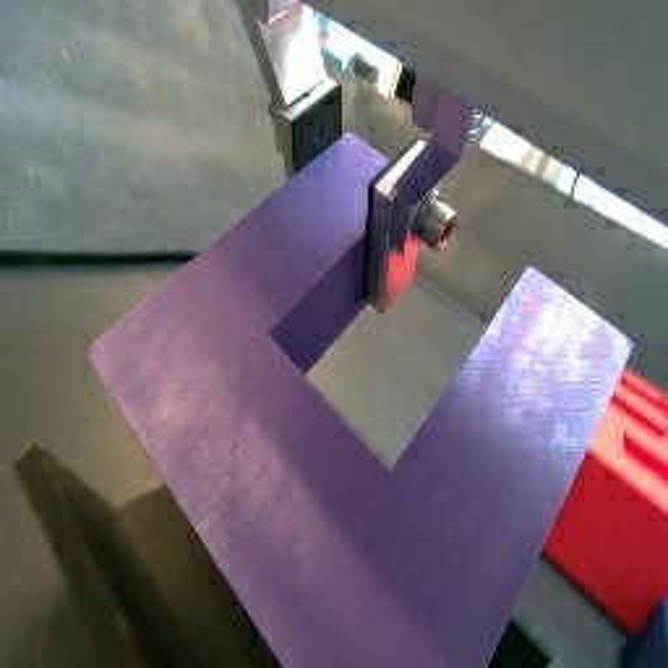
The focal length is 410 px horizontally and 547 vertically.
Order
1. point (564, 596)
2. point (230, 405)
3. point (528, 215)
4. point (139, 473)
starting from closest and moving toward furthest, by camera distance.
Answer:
point (230, 405)
point (139, 473)
point (564, 596)
point (528, 215)

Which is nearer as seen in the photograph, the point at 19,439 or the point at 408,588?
the point at 408,588

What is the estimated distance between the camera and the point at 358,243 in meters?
0.169

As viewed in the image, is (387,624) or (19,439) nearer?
(387,624)

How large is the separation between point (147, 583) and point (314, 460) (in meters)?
0.055

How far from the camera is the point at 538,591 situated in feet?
0.660

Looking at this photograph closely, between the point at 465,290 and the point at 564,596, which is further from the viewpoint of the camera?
the point at 465,290

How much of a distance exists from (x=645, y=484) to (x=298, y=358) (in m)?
0.177

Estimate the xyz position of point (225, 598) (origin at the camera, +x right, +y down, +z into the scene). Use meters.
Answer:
(-0.032, 0.064, 0.130)

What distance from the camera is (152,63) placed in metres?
0.313

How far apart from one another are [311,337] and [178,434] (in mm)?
64

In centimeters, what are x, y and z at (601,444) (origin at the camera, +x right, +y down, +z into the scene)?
(14.6, 4.5, 21.5)

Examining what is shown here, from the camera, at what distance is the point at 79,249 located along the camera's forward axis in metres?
0.243

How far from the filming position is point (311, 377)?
0.263 metres

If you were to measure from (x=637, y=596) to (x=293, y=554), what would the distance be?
19.2cm

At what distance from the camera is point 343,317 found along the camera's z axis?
0.608ft

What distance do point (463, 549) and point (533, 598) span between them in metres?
0.116

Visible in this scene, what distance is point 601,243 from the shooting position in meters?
0.458

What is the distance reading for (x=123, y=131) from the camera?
0.924ft

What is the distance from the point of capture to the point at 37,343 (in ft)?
0.617

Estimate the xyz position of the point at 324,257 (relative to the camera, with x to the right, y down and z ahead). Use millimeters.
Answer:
(-1, -23, 163)

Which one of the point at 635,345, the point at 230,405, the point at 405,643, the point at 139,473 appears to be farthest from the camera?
the point at 635,345

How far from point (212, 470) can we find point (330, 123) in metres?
0.128
